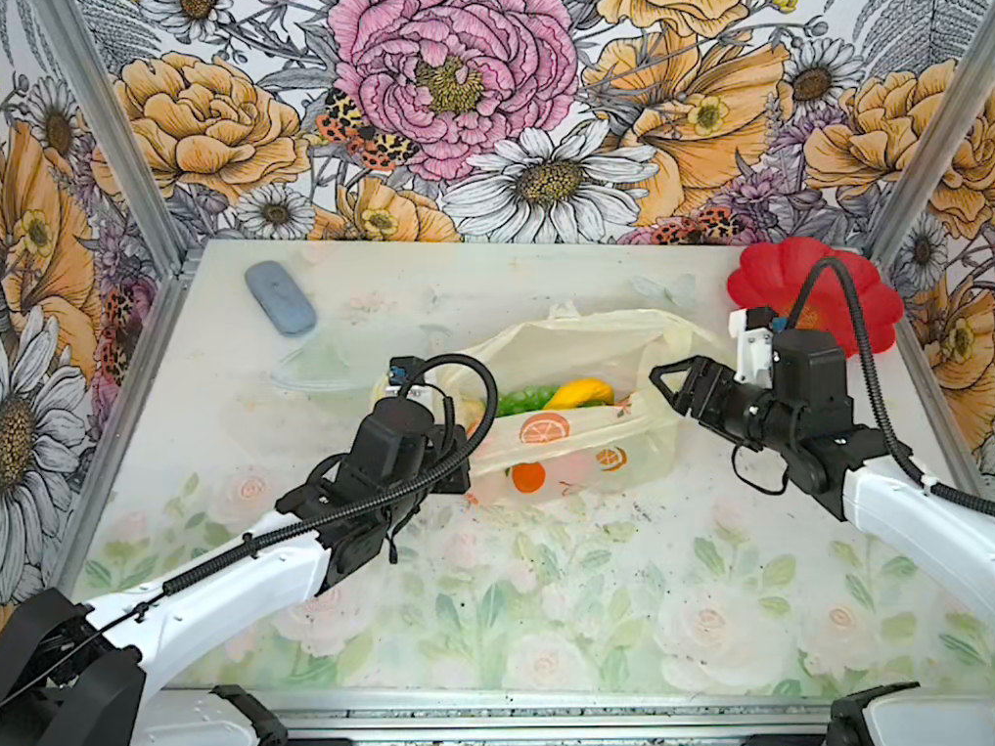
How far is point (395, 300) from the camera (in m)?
1.180
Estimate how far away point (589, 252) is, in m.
1.257
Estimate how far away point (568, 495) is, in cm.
93.8
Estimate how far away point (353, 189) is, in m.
1.179
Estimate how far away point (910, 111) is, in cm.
108.4
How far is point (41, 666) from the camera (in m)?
0.430
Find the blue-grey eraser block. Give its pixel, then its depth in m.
(282, 301), 1.130 m
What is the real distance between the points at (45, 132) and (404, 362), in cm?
57.6
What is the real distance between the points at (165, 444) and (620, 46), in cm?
82.0
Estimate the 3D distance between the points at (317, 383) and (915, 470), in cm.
78.1
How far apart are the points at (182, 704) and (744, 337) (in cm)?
63.4
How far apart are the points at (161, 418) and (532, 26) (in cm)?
74.6
